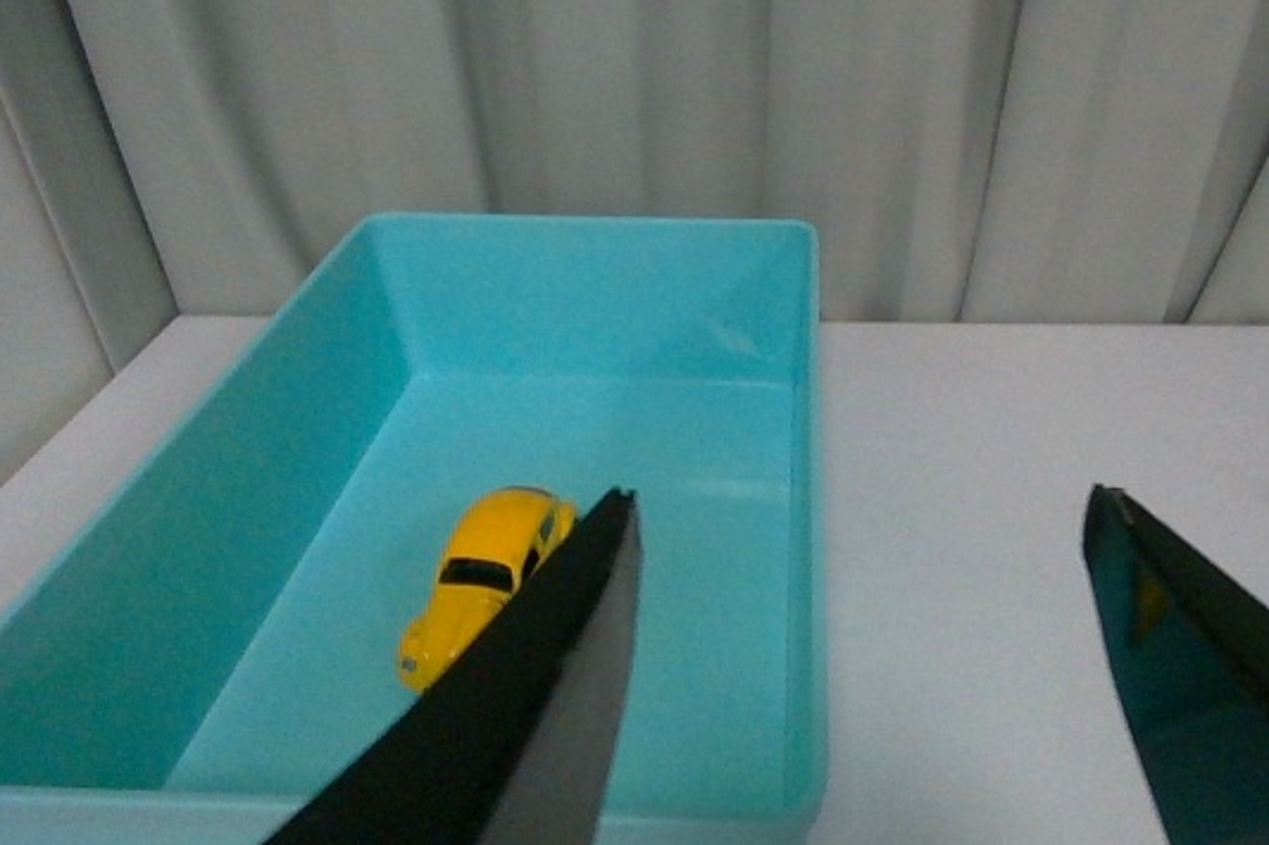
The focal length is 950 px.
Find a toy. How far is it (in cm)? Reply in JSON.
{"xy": [510, 529], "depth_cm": 39.1}
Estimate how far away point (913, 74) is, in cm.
51.4
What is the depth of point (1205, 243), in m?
0.586
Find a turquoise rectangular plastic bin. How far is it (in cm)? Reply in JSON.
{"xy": [198, 660], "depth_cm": 35.3}
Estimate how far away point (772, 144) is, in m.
0.536
